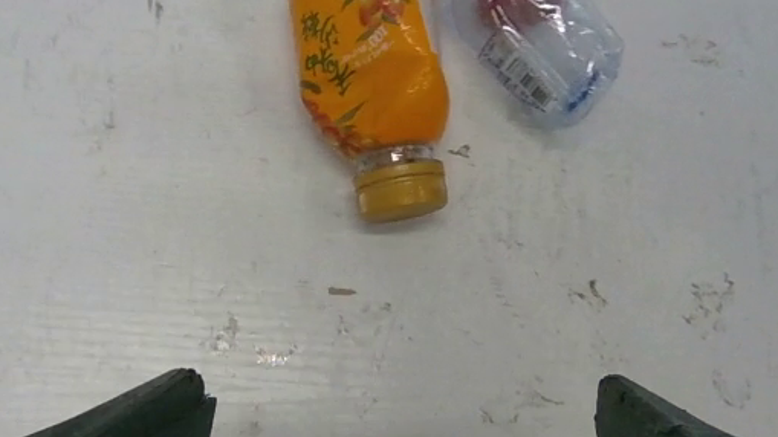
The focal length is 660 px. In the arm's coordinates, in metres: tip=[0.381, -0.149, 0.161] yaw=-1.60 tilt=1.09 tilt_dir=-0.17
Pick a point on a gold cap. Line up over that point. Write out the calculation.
Gold cap: pixel (404, 187)
Spot straight below the gripper: (325, 408)
Error right in the image ≈ 0.025 m
Error up in the image ≈ 0.091 m
Image right, in the arm's axes = (cos(yaw), sin(yaw)) = (cos(-1.60), sin(-1.60)) = (-0.029, -1.000)
Image up, in the arm's axes = (-sin(yaw), cos(yaw)) = (1.000, -0.029)
Move = error right * image right + error up * image up = 0.025 * (-0.029, -1.000) + 0.091 * (1.000, -0.029) = (0.090, -0.028) m
Target = tip + move = (0.381, -0.149) + (0.090, -0.028) = (0.471, -0.177) m
Distance to move = sqrt(0.090^2 + (-0.028)^2) = 0.094 m
Already lined up (within 0.02 m)? 0.094 >= 0.02, so no
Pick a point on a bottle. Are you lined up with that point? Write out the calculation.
Bottle: pixel (373, 87)
Spot straight below the gripper: (325, 408)
Error right in the image ≈ 0.009 m
Error up in the image ≈ 0.128 m
Image right, in the arm's axes = (cos(yaw), sin(yaw)) = (cos(-1.60), sin(-1.60)) = (-0.029, -1.000)
Image up, in the arm's axes = (-sin(yaw), cos(yaw)) = (1.000, -0.029)
Move = error right * image right + error up * image up = 0.009 * (-0.029, -1.000) + 0.128 * (1.000, -0.029) = (0.128, -0.013) m
Target = tip + move = (0.381, -0.149) + (0.128, -0.013) = (0.509, -0.162) m
Distance to move = sqrt(0.128^2 + (-0.013)^2) = 0.129 m
Lined up (within 0.02 m)? 0.129 >= 0.02, so no
